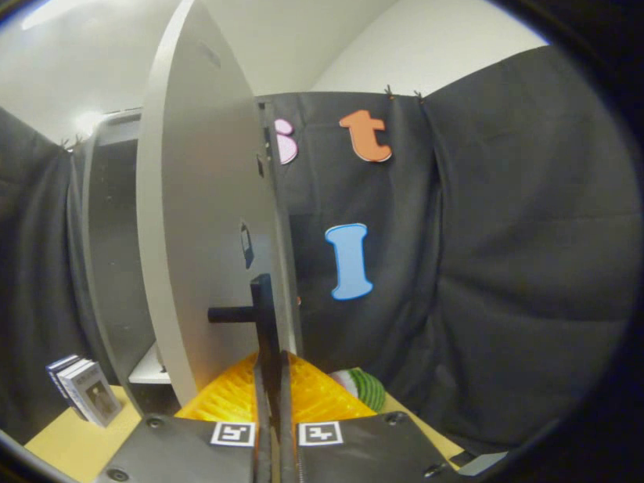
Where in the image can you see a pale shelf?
(152, 370)

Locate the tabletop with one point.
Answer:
(70, 444)

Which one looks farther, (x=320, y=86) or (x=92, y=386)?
(x=320, y=86)

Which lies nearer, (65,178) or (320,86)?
(65,178)

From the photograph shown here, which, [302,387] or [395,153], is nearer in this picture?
[302,387]

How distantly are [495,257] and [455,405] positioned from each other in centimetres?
80.1

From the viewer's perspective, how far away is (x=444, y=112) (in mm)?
928

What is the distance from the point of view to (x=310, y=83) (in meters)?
2.413

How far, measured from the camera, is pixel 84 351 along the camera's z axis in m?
0.684

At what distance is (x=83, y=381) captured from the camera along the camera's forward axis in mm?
357

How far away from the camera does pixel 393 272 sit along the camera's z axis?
1003 mm

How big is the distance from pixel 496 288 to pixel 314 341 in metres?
0.762

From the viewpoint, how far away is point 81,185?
80.2 cm

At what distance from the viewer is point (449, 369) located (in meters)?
0.945

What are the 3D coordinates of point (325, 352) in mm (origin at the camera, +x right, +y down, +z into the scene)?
(32, 531, 986)

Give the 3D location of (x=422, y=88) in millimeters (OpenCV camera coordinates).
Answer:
(581, -926, 1066)

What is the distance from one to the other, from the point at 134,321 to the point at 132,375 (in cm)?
15.5

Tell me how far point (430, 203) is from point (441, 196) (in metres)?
0.079

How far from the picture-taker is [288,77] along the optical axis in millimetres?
2237
